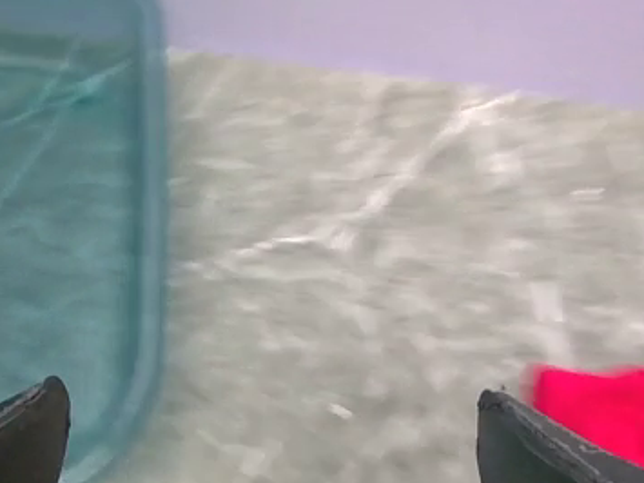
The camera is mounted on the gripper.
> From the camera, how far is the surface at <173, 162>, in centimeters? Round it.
50cm
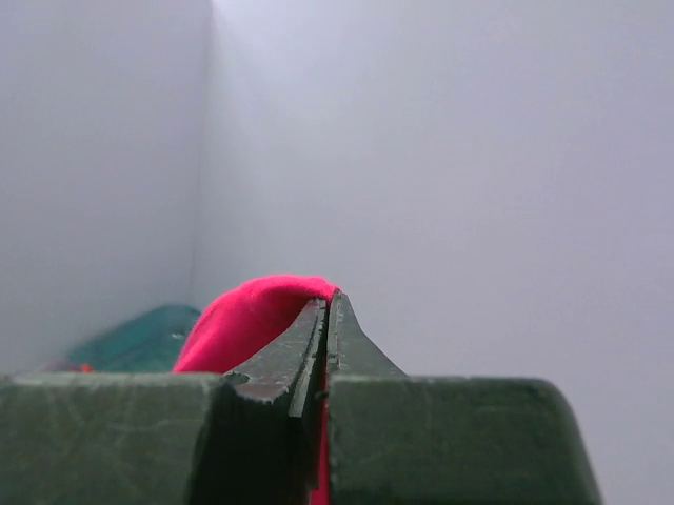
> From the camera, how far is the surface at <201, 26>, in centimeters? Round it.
95cm
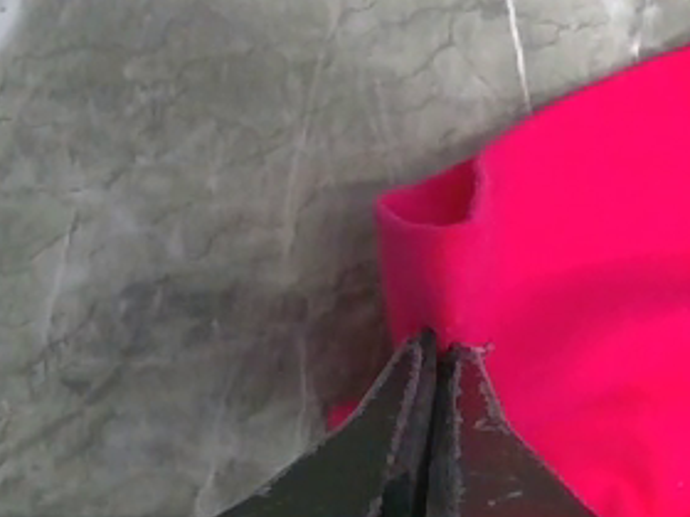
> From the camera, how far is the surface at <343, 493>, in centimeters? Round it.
9cm
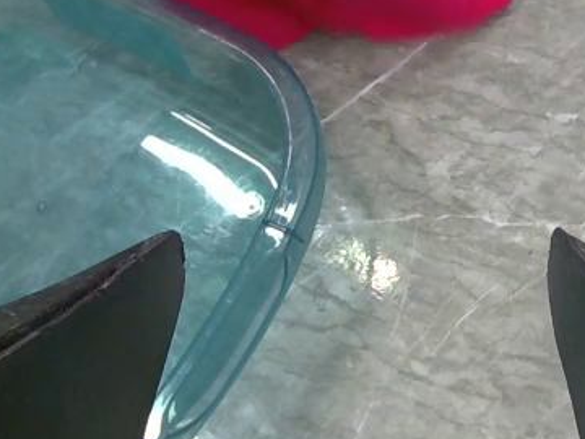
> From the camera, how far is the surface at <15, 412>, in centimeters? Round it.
9cm
